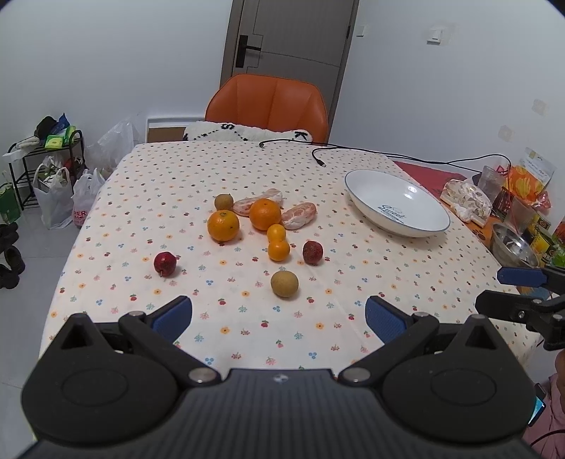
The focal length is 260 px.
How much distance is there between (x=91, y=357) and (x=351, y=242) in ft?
1.09

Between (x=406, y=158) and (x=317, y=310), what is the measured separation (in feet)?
2.27

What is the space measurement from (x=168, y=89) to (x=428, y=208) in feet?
5.48

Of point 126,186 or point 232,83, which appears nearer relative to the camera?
point 126,186

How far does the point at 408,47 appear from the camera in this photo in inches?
40.27

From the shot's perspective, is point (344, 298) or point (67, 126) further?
point (67, 126)

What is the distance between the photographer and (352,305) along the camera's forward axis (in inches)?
10.30

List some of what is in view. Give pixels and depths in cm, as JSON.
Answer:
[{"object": "plate", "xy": [397, 208], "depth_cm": 45.3}, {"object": "round fruit", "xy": [284, 284], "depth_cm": 24.8}, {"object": "berry-like fruit", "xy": [313, 252], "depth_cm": 29.4}, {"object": "chair", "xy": [266, 104], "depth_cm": 95.2}]

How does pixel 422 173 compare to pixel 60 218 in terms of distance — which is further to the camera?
pixel 60 218

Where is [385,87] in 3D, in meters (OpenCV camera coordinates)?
(0.615, -0.872, 1.280)

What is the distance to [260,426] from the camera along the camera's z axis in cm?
4.3

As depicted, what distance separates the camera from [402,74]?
1.13m

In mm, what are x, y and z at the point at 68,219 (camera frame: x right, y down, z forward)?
(-1341, -105, 1257)

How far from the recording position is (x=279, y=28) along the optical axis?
133.6 cm

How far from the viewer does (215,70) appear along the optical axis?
1432 millimetres

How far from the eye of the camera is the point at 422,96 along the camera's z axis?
3.398ft

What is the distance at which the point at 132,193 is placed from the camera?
0.36 m

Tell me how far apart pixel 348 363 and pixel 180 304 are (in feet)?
0.52
